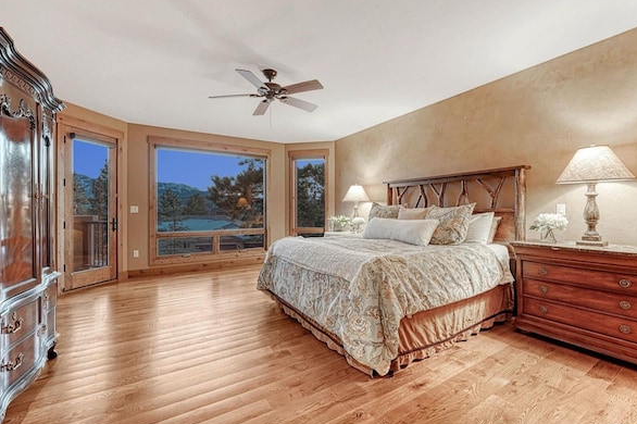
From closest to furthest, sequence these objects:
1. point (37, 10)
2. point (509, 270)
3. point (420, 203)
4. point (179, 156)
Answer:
1. point (37, 10)
2. point (509, 270)
3. point (420, 203)
4. point (179, 156)

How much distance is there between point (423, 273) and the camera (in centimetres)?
226

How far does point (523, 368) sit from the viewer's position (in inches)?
83.0

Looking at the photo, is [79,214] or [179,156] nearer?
[79,214]

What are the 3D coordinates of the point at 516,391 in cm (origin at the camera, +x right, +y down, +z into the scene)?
(125, 113, 183)

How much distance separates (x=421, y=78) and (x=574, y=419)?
3.17m

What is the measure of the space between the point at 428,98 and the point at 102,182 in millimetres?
5135

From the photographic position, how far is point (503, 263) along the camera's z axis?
2844 millimetres

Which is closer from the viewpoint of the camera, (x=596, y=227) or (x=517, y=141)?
(x=596, y=227)

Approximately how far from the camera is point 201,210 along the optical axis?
602 cm

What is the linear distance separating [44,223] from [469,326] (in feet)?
11.5

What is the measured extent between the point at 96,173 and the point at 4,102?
11.5ft

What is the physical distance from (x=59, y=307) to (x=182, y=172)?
2914 mm

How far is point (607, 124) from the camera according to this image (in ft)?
8.30

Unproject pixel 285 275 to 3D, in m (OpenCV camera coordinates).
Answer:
(-0.36, 0.70, 3.30)

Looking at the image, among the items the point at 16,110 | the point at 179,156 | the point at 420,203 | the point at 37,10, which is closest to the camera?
the point at 16,110

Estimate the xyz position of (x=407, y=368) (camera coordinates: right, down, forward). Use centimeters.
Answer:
(65, 114, 217)

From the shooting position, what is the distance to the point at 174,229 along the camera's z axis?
5.71m

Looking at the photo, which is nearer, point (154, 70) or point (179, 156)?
point (154, 70)

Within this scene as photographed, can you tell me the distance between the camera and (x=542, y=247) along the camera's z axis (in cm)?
247

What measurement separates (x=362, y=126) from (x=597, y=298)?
4.03 meters

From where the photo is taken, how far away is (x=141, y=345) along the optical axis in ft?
8.58

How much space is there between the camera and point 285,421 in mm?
1651
